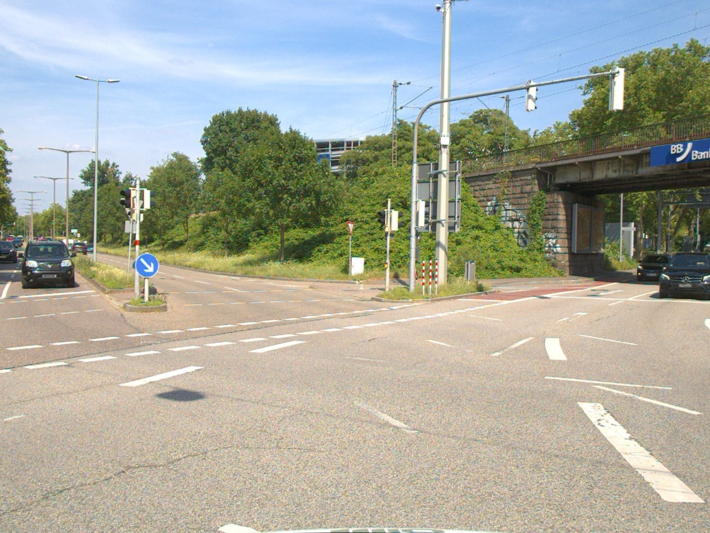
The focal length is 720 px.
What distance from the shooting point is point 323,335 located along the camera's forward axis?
13.2 meters

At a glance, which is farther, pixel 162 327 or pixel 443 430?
pixel 162 327

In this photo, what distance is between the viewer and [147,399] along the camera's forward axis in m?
7.59

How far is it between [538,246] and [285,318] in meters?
29.2

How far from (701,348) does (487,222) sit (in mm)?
33305

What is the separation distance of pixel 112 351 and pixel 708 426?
828 cm

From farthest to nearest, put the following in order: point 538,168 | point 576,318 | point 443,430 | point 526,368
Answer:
point 538,168 → point 576,318 → point 526,368 → point 443,430

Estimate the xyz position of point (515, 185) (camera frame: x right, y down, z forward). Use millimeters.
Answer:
(10027, -4779, 44712)

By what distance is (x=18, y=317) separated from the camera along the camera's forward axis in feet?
53.6

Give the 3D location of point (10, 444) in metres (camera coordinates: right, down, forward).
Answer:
(-2.87, 1.41, 5.97)

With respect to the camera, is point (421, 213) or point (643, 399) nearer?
point (643, 399)

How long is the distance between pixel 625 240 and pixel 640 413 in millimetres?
60208

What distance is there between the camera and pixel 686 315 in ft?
60.1

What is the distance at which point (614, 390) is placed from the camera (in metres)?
8.23

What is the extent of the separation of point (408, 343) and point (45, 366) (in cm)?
559

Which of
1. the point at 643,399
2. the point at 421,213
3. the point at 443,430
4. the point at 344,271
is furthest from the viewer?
the point at 344,271

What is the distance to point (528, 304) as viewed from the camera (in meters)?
21.1

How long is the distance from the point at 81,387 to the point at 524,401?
499 cm

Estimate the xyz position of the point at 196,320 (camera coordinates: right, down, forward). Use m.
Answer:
(-3.48, 1.13, 15.70)

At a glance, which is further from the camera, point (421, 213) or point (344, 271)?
point (344, 271)

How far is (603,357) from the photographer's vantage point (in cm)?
1078

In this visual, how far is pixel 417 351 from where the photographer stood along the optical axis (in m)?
11.2

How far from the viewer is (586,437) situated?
6160 mm
